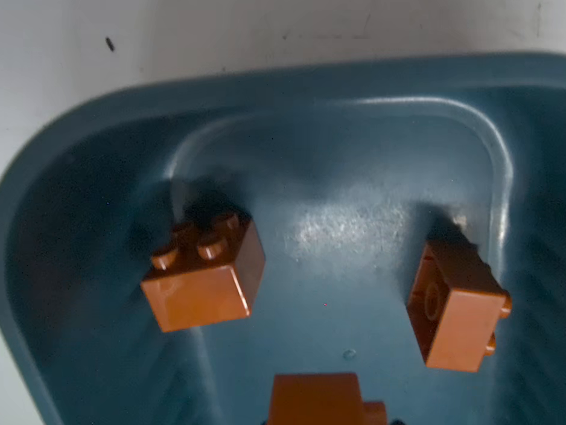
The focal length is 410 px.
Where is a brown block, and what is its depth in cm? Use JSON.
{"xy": [201, 284], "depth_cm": 12.8}
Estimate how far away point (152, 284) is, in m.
0.129
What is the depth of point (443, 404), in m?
0.192
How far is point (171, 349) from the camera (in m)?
0.164
